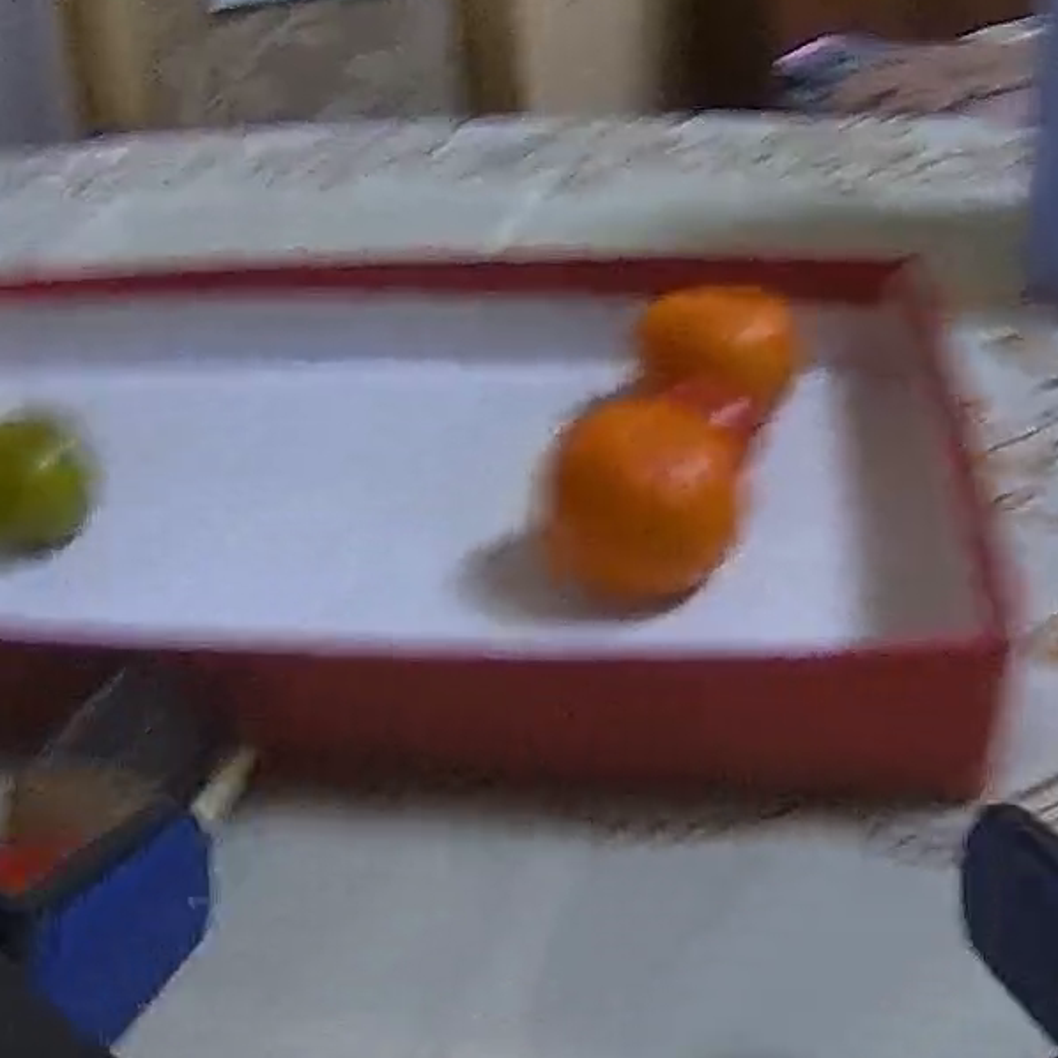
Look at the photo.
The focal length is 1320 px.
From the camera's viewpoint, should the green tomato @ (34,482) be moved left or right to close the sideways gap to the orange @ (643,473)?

right

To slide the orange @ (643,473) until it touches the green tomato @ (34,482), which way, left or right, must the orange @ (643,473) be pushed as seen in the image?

left

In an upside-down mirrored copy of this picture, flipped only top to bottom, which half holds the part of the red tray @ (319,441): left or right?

left

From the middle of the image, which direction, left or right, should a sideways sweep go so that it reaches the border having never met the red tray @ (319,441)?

right

